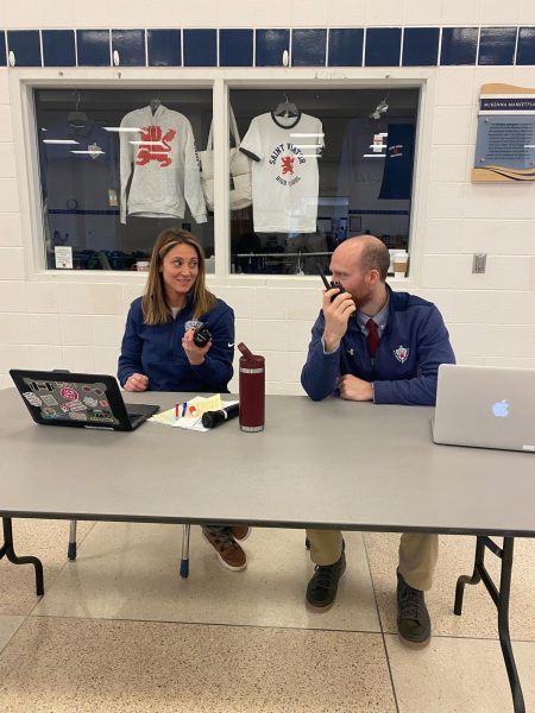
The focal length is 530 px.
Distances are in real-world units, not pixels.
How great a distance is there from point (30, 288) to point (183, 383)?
5.26ft

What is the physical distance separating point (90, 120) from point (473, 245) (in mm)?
2401

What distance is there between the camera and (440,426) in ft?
4.41

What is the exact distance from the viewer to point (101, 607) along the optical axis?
1.79 m

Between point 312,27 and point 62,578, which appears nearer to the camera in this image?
point 62,578

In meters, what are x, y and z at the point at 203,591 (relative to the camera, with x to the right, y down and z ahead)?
(-0.23, 0.84, 1.88)

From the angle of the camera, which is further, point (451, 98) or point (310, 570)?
point (451, 98)

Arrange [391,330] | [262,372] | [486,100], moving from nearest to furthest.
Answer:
[262,372] → [391,330] → [486,100]

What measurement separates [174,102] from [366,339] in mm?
2132

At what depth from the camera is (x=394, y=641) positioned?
1648mm

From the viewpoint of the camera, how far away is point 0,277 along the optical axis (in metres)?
3.16

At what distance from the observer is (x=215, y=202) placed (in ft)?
10.2

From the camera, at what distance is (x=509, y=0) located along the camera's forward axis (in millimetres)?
2678

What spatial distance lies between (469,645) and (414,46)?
278 cm

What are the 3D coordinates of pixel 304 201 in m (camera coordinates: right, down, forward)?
(0.23, -0.93, 3.16)

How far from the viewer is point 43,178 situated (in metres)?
3.26

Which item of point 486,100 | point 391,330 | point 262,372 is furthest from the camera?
point 486,100

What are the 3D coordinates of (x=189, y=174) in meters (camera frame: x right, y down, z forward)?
(-0.46, -1.09, 3.13)

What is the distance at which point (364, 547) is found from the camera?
7.02 ft

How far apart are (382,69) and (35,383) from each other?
247 centimetres

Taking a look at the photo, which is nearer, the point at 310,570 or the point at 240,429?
the point at 240,429

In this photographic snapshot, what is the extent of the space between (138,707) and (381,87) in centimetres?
306

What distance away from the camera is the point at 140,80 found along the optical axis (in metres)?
2.93
